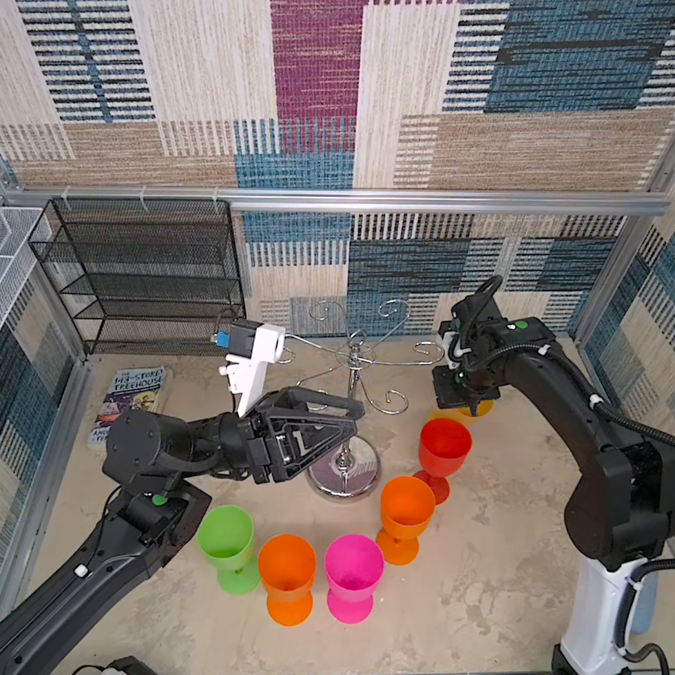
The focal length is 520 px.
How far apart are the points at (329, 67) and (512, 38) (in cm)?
27.7
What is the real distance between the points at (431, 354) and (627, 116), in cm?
57.1
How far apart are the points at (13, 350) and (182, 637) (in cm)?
62.0
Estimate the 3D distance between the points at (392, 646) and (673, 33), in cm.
103.1
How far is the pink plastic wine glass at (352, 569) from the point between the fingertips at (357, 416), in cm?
39.0
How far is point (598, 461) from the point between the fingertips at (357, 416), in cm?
24.6
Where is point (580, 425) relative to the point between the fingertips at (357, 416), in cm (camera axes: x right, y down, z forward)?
24.8, 1.3, 6.9
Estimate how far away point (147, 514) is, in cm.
51.3
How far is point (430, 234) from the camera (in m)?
1.077
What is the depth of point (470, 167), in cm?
95.5
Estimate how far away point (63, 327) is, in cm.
119.1
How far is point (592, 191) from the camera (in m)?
0.998
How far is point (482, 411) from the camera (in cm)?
92.7
